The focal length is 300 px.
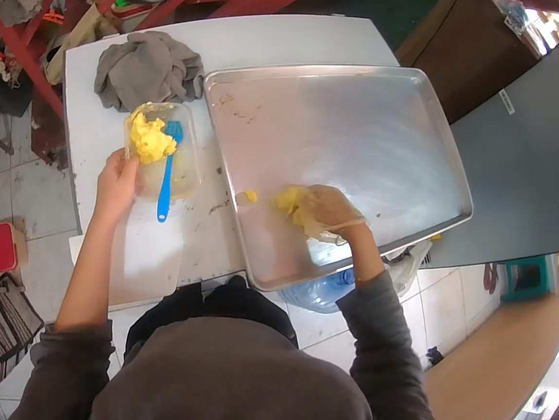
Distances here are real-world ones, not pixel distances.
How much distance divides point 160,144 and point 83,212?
0.577 ft

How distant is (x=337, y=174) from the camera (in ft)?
1.960

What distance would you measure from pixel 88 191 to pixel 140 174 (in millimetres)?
98

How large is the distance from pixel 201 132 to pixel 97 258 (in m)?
0.287

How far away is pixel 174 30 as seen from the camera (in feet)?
1.660

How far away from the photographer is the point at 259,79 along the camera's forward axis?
21.51 inches

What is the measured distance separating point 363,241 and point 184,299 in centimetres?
92.8

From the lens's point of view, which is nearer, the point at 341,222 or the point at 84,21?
the point at 341,222

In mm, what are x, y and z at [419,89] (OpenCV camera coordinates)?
(392, -308, 688)

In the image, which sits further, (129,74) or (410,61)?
(410,61)

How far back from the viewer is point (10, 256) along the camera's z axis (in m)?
0.834

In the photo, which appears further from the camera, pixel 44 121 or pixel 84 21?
pixel 44 121

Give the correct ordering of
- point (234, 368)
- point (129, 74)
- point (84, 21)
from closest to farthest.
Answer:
point (234, 368) → point (129, 74) → point (84, 21)

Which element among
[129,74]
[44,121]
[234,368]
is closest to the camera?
[234,368]

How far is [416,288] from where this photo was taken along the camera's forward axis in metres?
1.546

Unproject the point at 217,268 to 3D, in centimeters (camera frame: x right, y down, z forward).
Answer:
(-9.7, 9.3, 46.4)

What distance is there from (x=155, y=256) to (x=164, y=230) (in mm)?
45

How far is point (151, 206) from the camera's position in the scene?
17.33 inches

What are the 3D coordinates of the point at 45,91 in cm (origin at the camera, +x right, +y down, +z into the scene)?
(-64.5, -35.1, 60.4)

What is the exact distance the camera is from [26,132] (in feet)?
3.455

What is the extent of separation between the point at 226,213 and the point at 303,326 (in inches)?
40.97

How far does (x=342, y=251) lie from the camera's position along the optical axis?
530mm

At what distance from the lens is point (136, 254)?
0.423 meters
